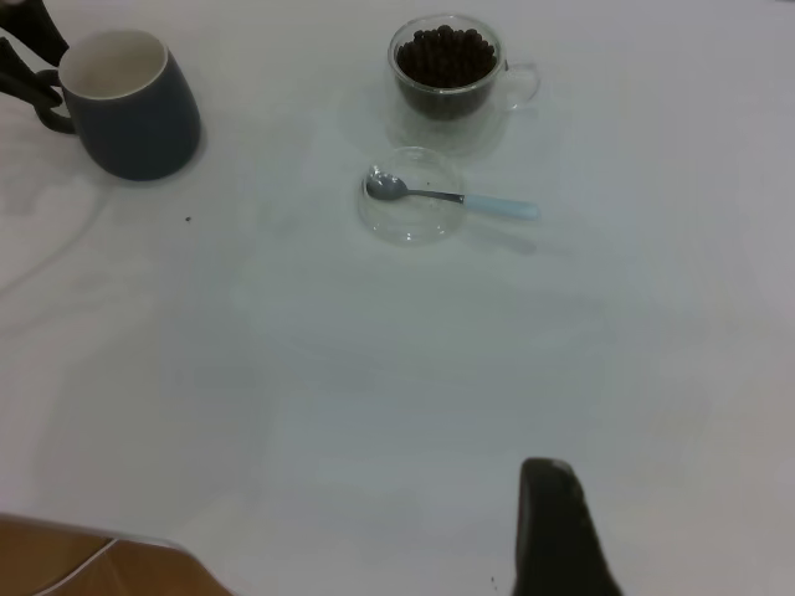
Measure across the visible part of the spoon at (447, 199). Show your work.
Real size ≈ 13.3 cm
Endpoints: (365, 181), (532, 219)
Apparent size = √((532 - 365)² + (219 - 181)²) = 171 px
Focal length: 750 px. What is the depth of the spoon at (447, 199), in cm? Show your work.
Distance = focal length × real size / apparent size = 750 × 13.3 / 171 = 58.3 cm
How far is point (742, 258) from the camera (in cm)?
55.0
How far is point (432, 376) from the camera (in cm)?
50.8
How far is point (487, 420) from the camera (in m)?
0.492
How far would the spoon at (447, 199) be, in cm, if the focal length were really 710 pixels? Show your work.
Distance = focal length × real size / apparent size = 710 × 13.3 / 171 = 55.2 cm
